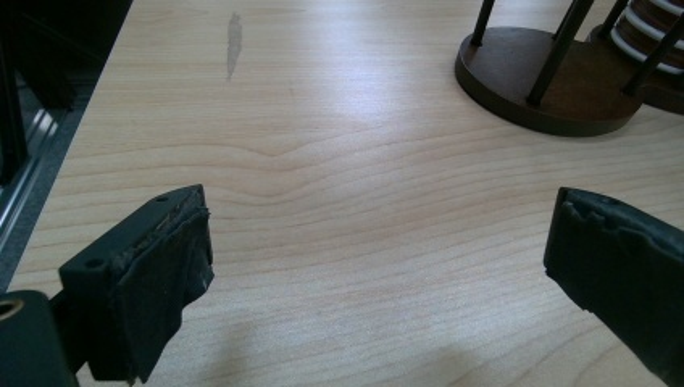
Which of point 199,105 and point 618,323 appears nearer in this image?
point 618,323

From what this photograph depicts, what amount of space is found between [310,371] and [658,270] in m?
0.088

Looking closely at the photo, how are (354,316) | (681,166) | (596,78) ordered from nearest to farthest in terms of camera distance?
1. (354,316)
2. (681,166)
3. (596,78)

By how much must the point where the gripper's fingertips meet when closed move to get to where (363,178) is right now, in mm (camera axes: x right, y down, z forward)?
(0, -9, 48)

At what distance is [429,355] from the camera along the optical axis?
0.110 m

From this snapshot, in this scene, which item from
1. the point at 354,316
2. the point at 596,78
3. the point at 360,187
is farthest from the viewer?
the point at 596,78

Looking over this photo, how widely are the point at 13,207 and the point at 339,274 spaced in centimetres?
122.2

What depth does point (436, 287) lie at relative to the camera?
12.6 cm

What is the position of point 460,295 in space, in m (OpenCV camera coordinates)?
(0.042, 0.036, 0.124)

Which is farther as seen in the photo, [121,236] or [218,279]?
[218,279]

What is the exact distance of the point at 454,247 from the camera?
5.43 inches

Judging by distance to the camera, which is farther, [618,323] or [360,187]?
[360,187]

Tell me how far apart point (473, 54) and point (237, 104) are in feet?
0.484

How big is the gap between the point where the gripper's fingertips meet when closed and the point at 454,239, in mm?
48

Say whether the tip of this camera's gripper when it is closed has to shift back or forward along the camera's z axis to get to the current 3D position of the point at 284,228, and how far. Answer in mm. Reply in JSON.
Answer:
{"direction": "forward", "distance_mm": 27}

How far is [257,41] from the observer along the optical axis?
0.238 metres

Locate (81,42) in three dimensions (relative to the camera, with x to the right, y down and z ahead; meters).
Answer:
(-0.894, -0.519, 1.190)

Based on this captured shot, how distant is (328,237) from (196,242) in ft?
0.207

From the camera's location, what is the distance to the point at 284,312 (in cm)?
11.6

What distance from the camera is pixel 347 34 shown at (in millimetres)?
252

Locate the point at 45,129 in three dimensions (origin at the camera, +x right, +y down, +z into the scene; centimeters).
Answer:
(-100.3, -21.8, 117.6)

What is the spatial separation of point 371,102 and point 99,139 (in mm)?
139

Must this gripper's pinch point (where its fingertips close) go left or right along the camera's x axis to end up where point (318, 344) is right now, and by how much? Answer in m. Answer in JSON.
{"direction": "left", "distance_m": 0.017}

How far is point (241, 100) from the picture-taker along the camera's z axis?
0.192 meters

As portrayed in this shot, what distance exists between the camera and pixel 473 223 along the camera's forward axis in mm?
147

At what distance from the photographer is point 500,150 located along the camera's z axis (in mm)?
179

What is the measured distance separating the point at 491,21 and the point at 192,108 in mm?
244
